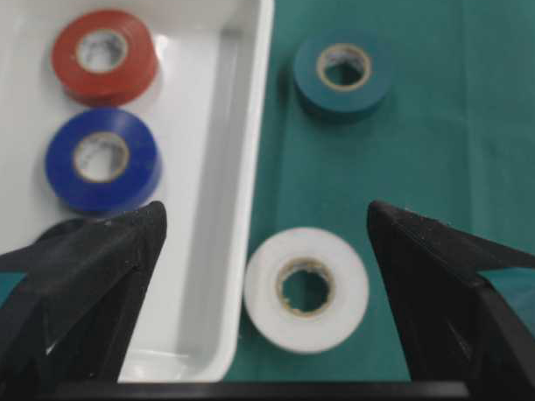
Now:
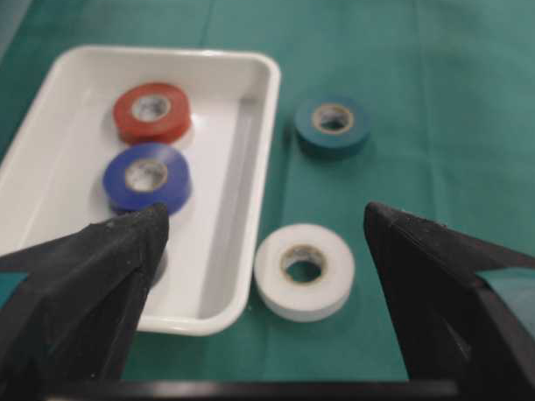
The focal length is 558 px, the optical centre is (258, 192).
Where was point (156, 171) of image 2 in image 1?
[115, 144]
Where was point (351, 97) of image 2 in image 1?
[366, 28]
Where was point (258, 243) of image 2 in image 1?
[248, 247]
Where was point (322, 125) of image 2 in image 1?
[330, 74]
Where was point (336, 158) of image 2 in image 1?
[346, 121]
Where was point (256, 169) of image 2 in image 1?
[244, 157]
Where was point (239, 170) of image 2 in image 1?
[222, 139]
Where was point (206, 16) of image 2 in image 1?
out of view
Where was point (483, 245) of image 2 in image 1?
on the gripper
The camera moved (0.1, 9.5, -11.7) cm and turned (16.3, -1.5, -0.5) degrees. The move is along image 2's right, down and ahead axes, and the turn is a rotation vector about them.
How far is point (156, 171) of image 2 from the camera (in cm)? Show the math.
Match in image 1: (115, 144)
Lens distortion: small
Without the rotation = (115, 144) rotated by (-16.3, 1.5, 0.5) degrees = (128, 303)
Disparity in y = 303 - 171 = 132 px
Pixels from centre = 303 - 192 = 111 px
Depth = (focal length × move down - pixels from centre × move ahead) / disparity = (558 × 9.5 - 111 × (-11.7)) / 132 = (5301 - (-1298.7)) / 132 = 6599.7 / 132 = 50.0 cm
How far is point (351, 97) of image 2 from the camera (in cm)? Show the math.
Match in image 1: (366, 28)
Lens distortion: small
Without the rotation = (366, 28) rotated by (-16.3, 1.5, 0.5) degrees = (377, 192)
Disparity in y = 192 - 97 = 95 px
Pixels from centre = 192 - 192 = 0 px
Depth = (focal length × move down - pixels from centre × move ahead) / disparity = (558 × 9.5 - 0 × (-11.7)) / 95 = (5301 - 0) / 95 = 5301 / 95 = 55.8 cm
